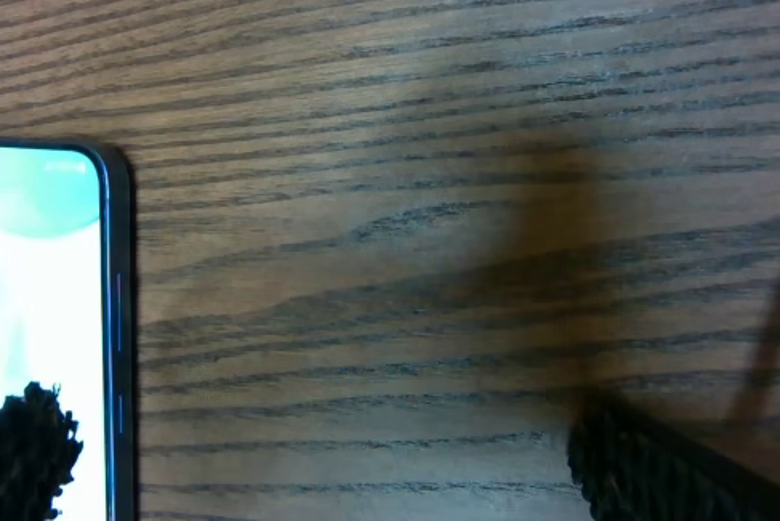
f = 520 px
What's the left-right separation from the fingertips to the phone in metres?
=> 0.079 to the left
Compute the depth of the phone in camera coordinates. [metres]
=> 0.124
How much up-down offset separates the phone from the TCP's approach line in the tool frame in metres?
=> 0.024 up
